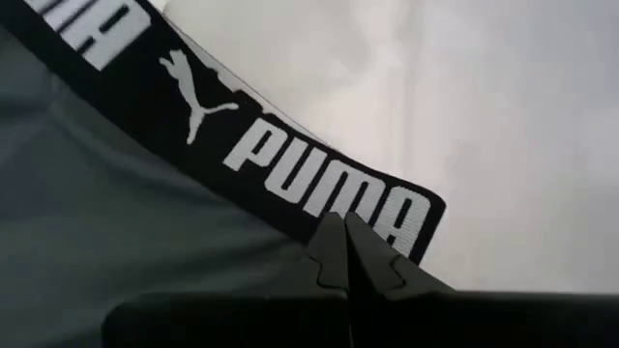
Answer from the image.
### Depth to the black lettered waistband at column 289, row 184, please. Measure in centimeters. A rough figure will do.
14 centimeters

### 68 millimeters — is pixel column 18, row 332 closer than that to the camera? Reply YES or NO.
NO

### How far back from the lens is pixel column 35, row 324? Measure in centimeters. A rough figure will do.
12 centimeters

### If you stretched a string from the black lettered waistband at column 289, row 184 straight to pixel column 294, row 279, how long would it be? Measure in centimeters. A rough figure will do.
8 centimeters

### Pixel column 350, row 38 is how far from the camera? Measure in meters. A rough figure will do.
0.17 meters

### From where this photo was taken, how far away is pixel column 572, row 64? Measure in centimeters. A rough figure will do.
17 centimeters

